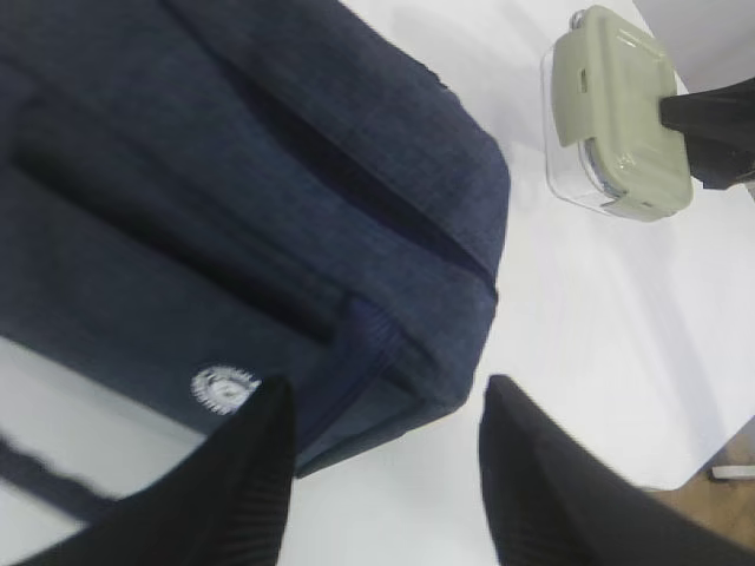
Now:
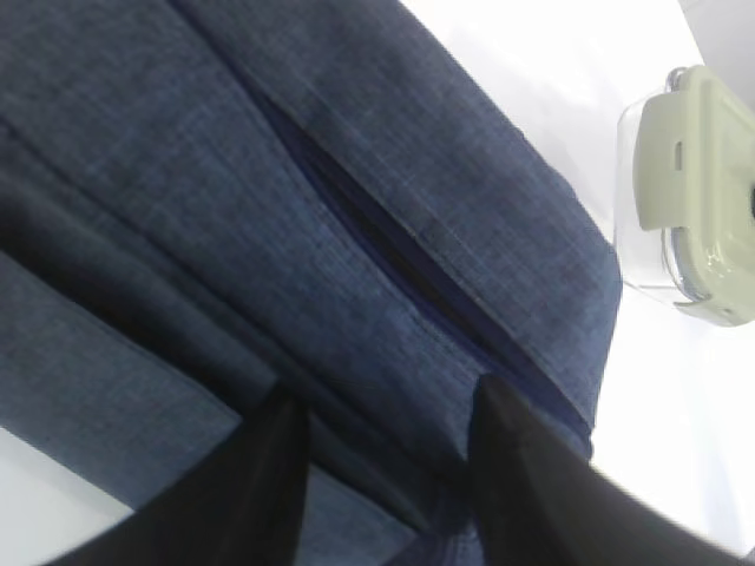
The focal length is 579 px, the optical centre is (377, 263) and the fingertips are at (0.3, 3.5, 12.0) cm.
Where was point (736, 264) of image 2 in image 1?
[650, 165]
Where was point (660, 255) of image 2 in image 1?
[580, 166]
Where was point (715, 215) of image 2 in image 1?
[622, 125]
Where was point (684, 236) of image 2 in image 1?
[595, 145]
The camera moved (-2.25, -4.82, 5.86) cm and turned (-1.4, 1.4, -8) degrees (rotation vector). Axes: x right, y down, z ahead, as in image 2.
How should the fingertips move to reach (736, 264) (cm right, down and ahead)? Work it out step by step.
Same point in image 1: (650, 165)
Lens distortion: small
Without the rotation = (650, 165) rotated by (1.4, -1.4, 8) degrees = (646, 189)
Shift in x = 646 - 736 = -90 px
Pixels from centre = 646 - 377 = 269 px
Depth = (focal length * move right - pixels from centre * move ahead) / shift = (579 * (-2.25) - 269 * 5.86) / (-90) = (-1302.75 - 1576.34) / (-90) = -2879.09 / (-90) = 32.0 cm
Right of the camera ≈ 19.6 cm
Down from the camera ≈ 0.0 cm
Offset = (right, down, depth) - fingertips = (19.6, 0.0, 32.0) - (0.3, 3.5, 12.0) = (19.3, -3.5, 20.0) cm
If I closed now, would that point be between the fingertips? no
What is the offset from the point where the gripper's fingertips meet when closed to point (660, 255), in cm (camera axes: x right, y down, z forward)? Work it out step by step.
Same point in image 1: (580, 166)
Lens distortion: small
Without the rotation = (580, 166) rotated by (1.4, -1.4, 8) degrees = (577, 180)
Shift in x = 577 - 660 = -83 px
Pixels from centre = 577 - 377 = 200 px
Depth = (focal length * move right - pixels from centre * move ahead) / shift = (579 * (-2.25) - 200 * 5.86) / (-83) = (-1302.75 - 1172) / (-83) = -2474.75 / (-83) = 29.8 cm
Right of the camera ≈ 14.4 cm
Down from the camera ≈ -0.4 cm
Offset = (right, down, depth) - fingertips = (14.4, -0.4, 29.8) - (0.3, 3.5, 12.0) = (14.1, -3.9, 17.8) cm
If I closed now, would that point be between the fingertips? no
